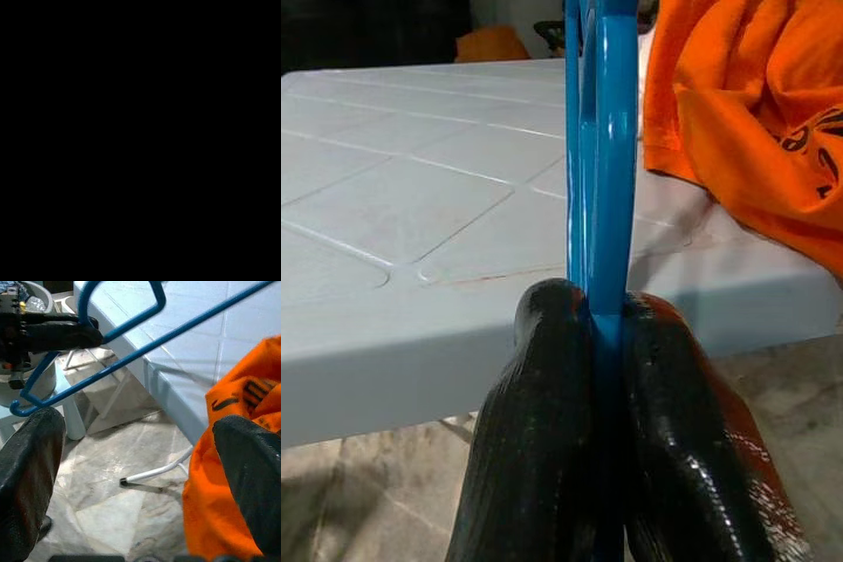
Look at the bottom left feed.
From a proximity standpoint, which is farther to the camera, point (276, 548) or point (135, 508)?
point (135, 508)

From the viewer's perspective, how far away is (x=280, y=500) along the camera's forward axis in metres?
0.065

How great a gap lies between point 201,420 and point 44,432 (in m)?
0.205

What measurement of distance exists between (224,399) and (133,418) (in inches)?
34.97

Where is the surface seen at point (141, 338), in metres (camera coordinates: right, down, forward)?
(0.001, -0.116, 0.326)

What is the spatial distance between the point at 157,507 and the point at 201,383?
69.6cm

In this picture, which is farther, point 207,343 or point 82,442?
point 82,442

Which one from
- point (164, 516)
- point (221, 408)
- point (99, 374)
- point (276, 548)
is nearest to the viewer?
point (276, 548)

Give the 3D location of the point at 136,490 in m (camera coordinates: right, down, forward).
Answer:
(-0.018, 0.267, 0.903)

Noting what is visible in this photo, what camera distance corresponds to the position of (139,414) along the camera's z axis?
1.096 meters

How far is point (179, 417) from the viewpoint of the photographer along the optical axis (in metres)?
0.286

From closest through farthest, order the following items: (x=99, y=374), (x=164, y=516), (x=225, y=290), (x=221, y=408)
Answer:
1. (x=221, y=408)
2. (x=99, y=374)
3. (x=225, y=290)
4. (x=164, y=516)

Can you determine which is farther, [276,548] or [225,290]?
[225,290]

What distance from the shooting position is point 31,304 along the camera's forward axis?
0.648 m

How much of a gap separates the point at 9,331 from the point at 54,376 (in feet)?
2.003

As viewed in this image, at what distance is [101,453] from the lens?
3.175ft

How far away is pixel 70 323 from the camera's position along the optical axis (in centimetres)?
22.6

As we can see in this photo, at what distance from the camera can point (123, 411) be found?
3.593 feet

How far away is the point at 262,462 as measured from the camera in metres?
0.072

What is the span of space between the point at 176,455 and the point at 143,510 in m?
0.265

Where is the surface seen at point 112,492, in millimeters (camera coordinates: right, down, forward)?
(-109, 272, 889)

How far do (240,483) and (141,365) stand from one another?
9.85 inches

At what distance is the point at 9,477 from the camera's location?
57mm
